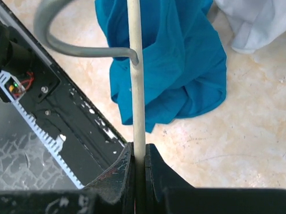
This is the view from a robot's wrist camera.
pixel (220, 117) camera range: 38.9 centimeters
distance camera to pixel (278, 186): 35.0 centimeters
sensor-to-pixel (143, 142) distance: 12.0 centimeters
distance from pixel (15, 7) to pixel (278, 186): 66.7 centimeters
more distant of pixel (15, 7) / pixel (23, 62): Pixel (15, 7)
pixel (242, 162) depth value: 37.0 centimeters
